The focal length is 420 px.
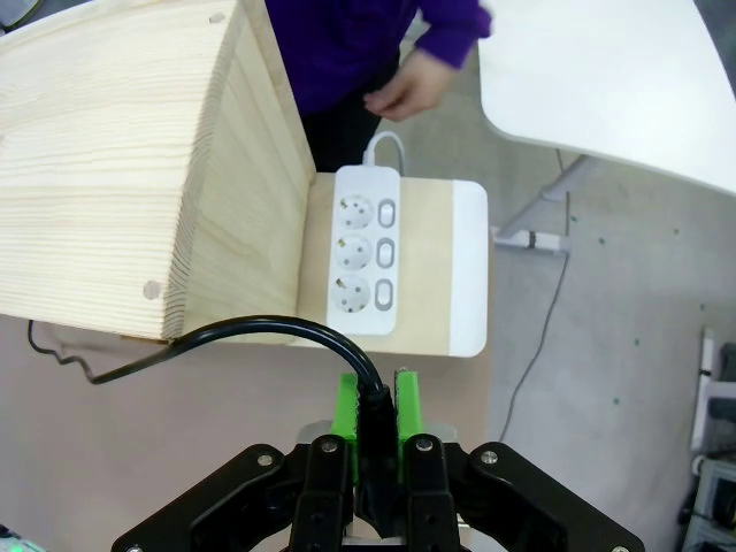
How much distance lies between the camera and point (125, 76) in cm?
17.1

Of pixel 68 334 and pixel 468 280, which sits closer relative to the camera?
pixel 468 280

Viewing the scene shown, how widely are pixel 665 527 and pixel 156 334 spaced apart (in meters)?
2.022

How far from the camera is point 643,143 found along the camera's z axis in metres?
0.548

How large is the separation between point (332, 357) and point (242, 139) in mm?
312

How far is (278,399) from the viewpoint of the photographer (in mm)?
478

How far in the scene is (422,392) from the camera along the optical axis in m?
0.480

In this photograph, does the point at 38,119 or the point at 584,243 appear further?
the point at 584,243

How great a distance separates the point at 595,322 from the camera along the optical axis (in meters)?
1.394

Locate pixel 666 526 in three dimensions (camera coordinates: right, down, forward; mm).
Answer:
(1282, 1040, 1243)

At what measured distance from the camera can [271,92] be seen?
0.871ft

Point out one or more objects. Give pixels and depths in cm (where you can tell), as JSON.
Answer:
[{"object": "cable", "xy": [234, 327]}, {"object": "white power strip", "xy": [365, 254], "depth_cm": 41.3}, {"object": "white table", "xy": [621, 69], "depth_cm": 57.0}]

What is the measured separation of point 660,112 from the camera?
0.558 metres

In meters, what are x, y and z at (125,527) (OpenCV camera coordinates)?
(-0.346, 0.345, 0.450)

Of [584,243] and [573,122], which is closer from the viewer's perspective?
[573,122]

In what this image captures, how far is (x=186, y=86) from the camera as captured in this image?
0.554 ft

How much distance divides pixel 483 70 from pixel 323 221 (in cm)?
35.4

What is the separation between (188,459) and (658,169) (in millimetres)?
819
